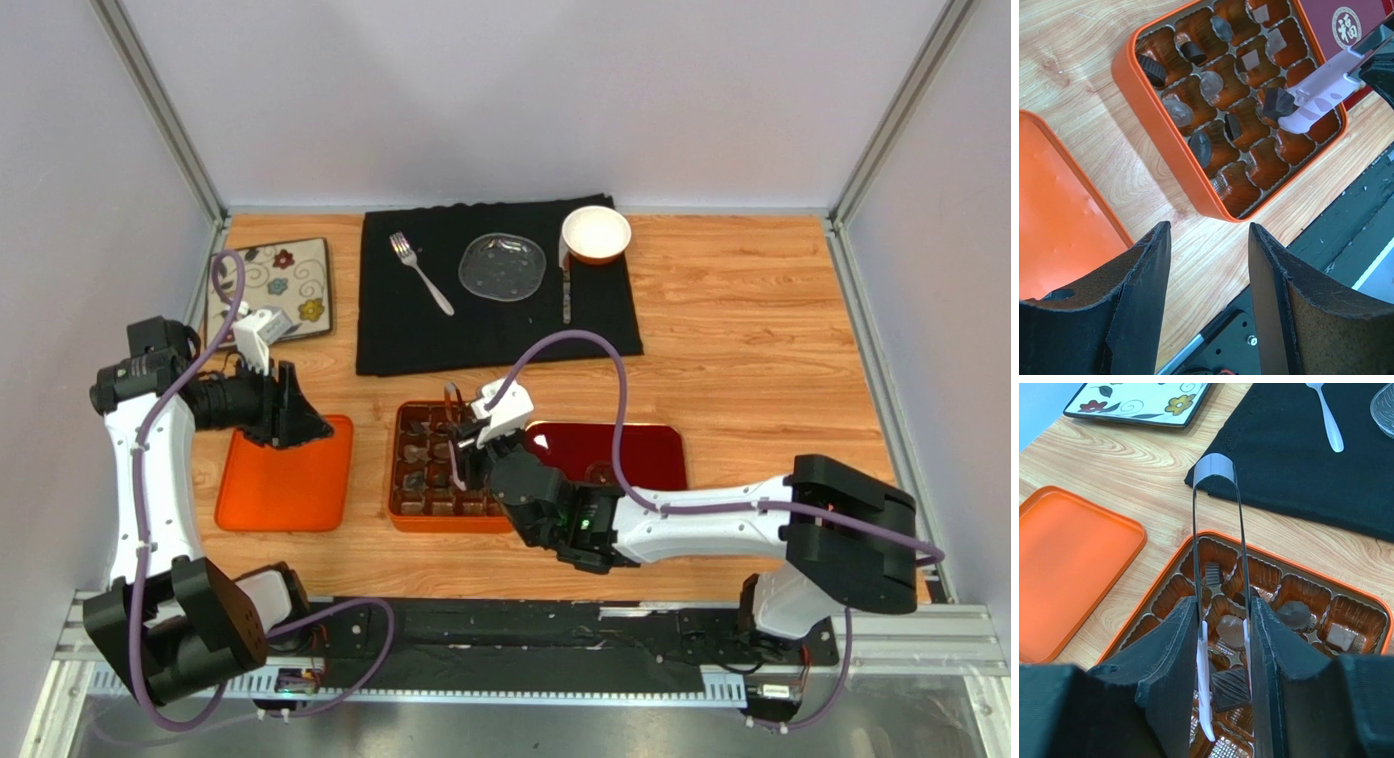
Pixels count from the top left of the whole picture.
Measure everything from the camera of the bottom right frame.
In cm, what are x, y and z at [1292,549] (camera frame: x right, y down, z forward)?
(9.0, -2.2, 34.5)

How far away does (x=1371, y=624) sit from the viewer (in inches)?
9.77

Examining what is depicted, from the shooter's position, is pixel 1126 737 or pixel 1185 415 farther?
pixel 1185 415

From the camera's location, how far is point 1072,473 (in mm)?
470

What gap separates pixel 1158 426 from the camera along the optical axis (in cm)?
48.8

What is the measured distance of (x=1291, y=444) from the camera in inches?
16.14

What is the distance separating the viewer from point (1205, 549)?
0.316 meters

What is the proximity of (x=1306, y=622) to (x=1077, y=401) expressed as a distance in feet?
1.623

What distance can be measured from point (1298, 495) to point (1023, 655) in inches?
12.95

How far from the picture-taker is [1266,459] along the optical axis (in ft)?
1.325

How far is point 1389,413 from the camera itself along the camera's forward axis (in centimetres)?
39.9

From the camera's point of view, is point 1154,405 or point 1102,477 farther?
point 1154,405

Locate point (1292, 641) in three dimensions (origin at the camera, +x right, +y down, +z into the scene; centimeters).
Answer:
(2.4, 2.0, 9.2)

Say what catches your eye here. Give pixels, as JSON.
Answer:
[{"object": "dark square chocolate", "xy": [1229, 688]}]

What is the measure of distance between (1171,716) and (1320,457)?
0.381 meters

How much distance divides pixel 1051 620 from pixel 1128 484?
19.3cm

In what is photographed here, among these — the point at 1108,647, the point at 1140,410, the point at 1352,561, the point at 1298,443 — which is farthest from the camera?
the point at 1140,410

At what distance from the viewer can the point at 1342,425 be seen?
0.412 m
